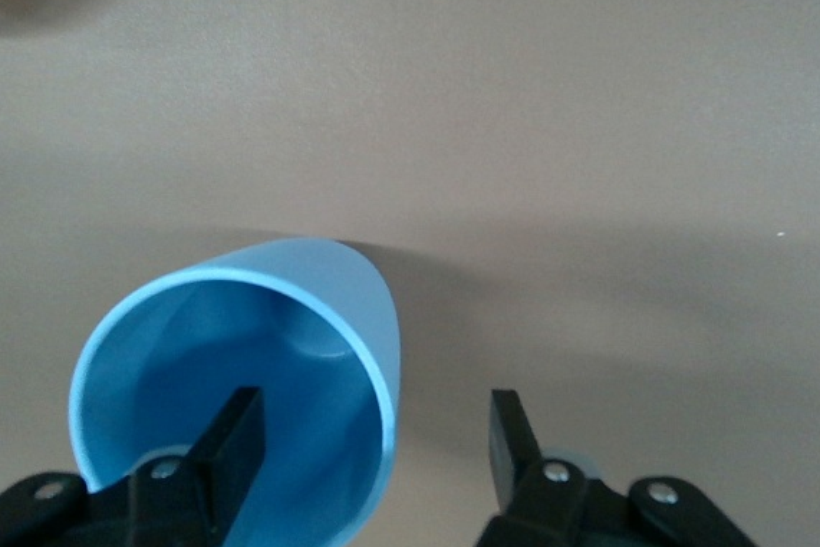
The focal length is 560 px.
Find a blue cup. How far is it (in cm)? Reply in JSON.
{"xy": [290, 318], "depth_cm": 23.5}
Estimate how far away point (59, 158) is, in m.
0.232
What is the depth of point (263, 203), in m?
0.230
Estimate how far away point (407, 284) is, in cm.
23.2
